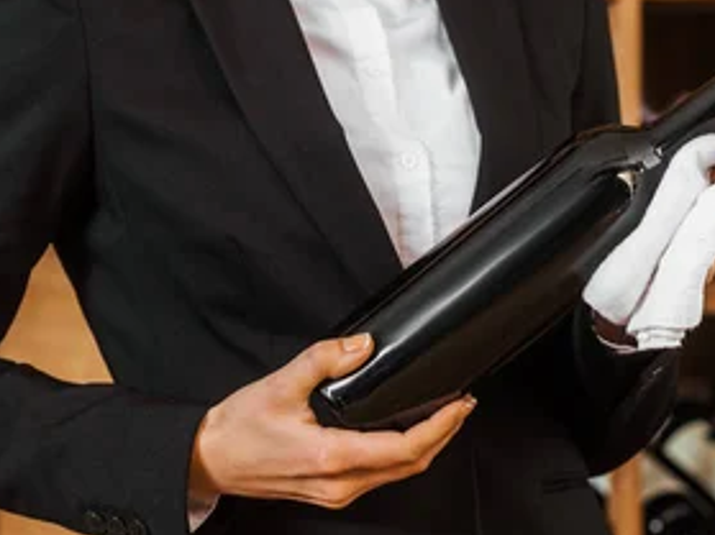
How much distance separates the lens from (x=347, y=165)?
1.27 meters

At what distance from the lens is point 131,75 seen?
4.19 feet

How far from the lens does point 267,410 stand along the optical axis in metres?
1.10

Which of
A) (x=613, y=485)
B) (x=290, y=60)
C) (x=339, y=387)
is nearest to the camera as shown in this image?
(x=339, y=387)

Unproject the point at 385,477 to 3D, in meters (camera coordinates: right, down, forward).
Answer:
(0.02, 0.11, 1.13)

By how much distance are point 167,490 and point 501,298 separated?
0.69 ft

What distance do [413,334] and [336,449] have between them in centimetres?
7

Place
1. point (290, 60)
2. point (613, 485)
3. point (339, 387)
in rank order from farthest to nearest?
point (613, 485), point (290, 60), point (339, 387)

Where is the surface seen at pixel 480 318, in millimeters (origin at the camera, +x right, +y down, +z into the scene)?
(64, 27, 1106)

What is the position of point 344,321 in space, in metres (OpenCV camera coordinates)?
(-0.01, 0.03, 1.12)

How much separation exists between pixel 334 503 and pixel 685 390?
1.92 meters

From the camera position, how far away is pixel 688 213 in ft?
3.69

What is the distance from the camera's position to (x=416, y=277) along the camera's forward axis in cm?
111

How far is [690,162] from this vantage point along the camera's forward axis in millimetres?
1121

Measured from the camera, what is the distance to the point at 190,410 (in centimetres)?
117

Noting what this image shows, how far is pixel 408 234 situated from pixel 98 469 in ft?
0.90

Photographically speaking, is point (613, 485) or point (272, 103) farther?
point (613, 485)

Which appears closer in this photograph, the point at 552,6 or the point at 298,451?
the point at 298,451

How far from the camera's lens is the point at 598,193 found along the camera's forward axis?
1.13 meters

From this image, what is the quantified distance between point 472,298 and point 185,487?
190 millimetres

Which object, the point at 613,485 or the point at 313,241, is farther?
the point at 613,485

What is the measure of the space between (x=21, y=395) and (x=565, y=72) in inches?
17.4

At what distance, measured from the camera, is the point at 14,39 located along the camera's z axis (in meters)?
1.26
